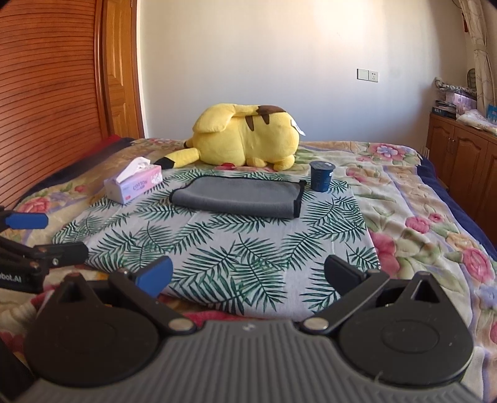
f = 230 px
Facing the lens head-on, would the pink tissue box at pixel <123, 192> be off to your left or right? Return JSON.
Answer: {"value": "right"}
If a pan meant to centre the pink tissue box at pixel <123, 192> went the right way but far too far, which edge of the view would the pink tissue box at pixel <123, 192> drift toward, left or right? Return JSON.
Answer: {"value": "right"}
